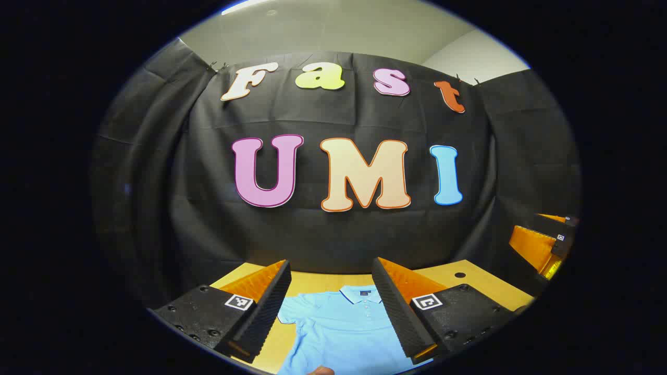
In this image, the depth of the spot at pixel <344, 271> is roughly 60 cm.
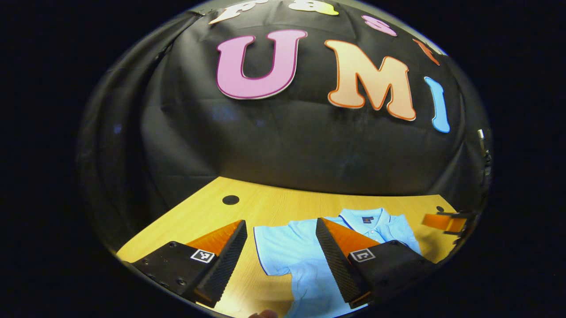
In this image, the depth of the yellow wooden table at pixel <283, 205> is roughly 38 cm.
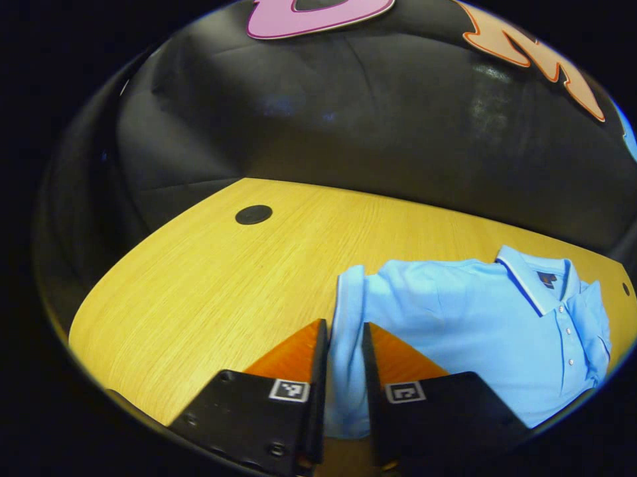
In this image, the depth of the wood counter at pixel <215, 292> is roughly 16 cm.
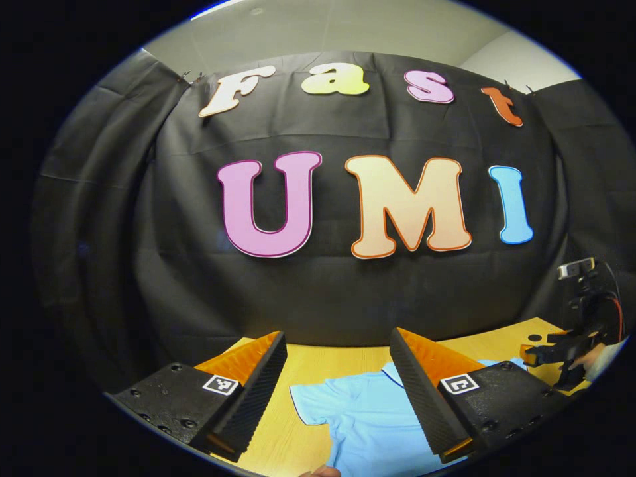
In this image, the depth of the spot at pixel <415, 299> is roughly 50 cm.
